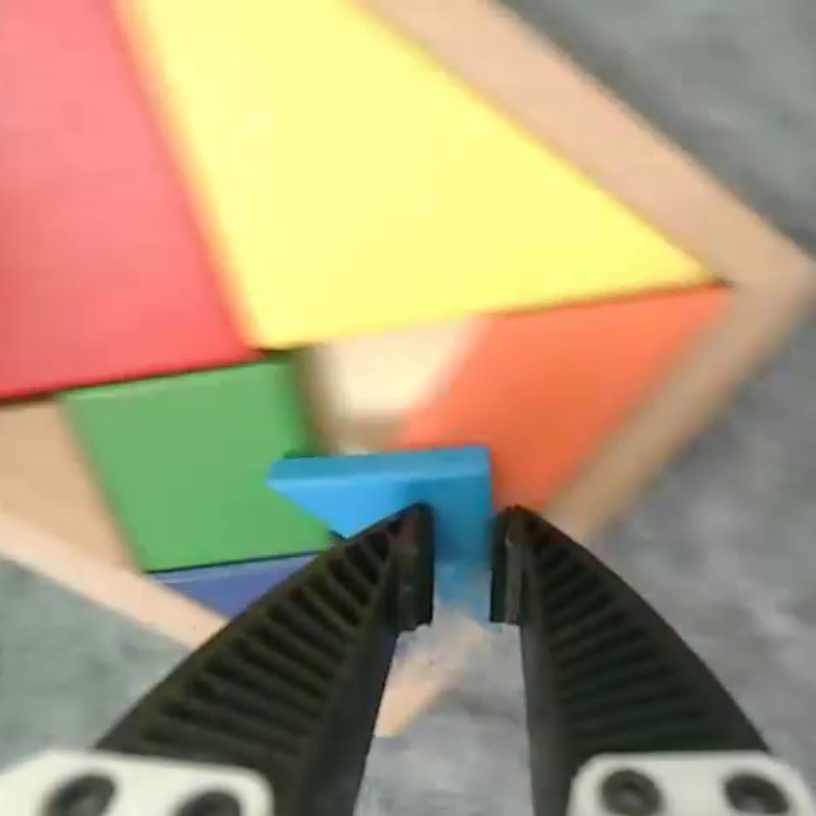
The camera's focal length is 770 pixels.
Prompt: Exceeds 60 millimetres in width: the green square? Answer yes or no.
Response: no

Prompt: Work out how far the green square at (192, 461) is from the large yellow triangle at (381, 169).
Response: ~58 millimetres

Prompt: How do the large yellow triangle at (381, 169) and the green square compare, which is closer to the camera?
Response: the large yellow triangle

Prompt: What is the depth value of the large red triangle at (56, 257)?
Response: ~114 millimetres

